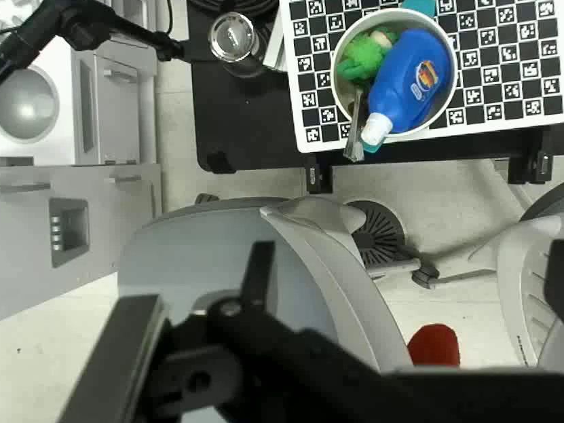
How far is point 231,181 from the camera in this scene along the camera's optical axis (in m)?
1.461

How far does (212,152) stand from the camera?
2.449ft

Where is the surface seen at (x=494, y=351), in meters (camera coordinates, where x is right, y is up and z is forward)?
(0.581, -0.383, 1.319)

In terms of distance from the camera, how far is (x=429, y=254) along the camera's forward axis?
1.337m

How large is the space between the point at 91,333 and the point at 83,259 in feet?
1.953

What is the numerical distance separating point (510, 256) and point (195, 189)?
3.188 feet

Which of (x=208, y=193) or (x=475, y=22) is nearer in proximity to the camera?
(x=475, y=22)

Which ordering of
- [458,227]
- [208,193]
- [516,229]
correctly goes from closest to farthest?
[516,229] → [458,227] → [208,193]

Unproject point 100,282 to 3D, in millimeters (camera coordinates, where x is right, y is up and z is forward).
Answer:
(-546, -214, 1570)

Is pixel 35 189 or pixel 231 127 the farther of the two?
pixel 35 189

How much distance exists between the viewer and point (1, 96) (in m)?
1.077

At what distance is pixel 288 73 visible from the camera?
683 millimetres

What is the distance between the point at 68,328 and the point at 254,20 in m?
1.269

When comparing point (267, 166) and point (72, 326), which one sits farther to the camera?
point (72, 326)

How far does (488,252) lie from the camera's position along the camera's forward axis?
2.651ft

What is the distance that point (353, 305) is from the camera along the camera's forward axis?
52.3cm

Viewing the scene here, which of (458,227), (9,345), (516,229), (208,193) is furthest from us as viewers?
(9,345)

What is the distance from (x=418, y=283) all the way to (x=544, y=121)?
0.807 m

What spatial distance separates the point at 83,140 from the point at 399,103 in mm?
794

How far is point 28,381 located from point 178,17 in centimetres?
121.4

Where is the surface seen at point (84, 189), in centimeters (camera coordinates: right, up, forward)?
(-41.4, 4.6, 109.3)

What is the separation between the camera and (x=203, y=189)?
1480 mm

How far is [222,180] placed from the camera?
1.466 metres
